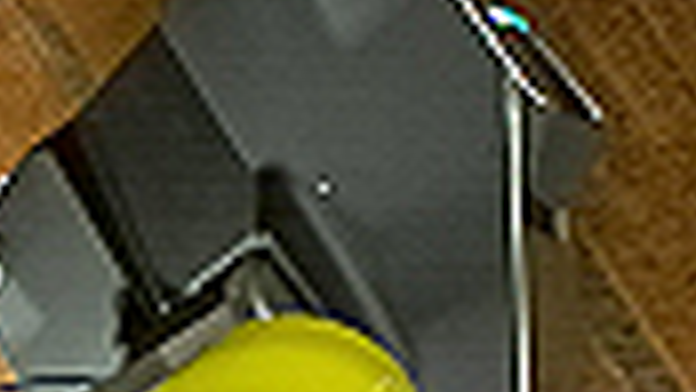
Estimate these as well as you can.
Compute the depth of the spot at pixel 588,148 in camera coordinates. Roughly 0.594 meters from the viewpoint.
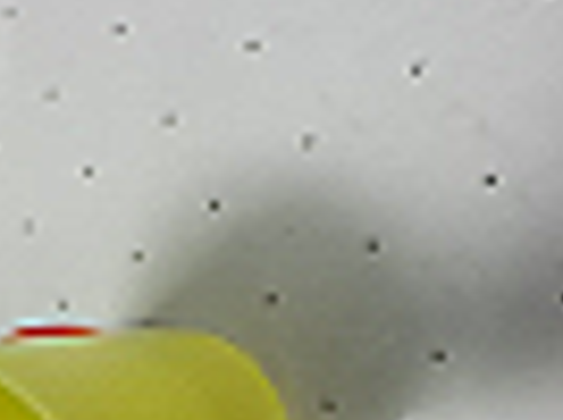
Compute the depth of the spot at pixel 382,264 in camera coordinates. Roughly 0.162 meters from the viewpoint.
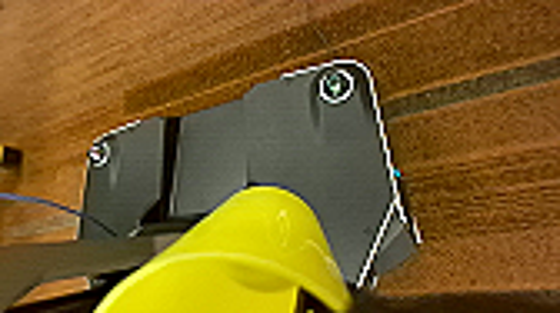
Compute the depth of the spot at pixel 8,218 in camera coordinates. Roughly 1.244 meters from the viewpoint.
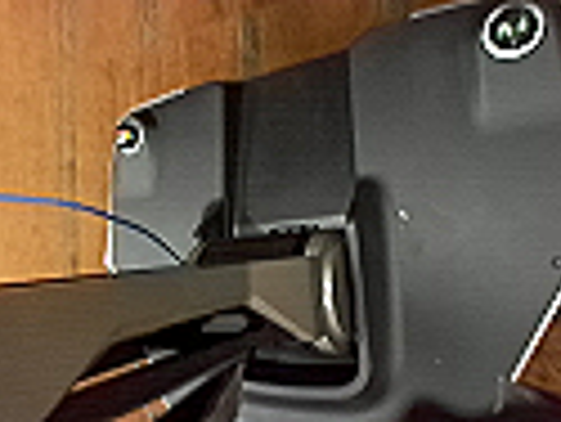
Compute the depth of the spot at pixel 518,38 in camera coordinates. Roughly 0.378 meters from the viewpoint.
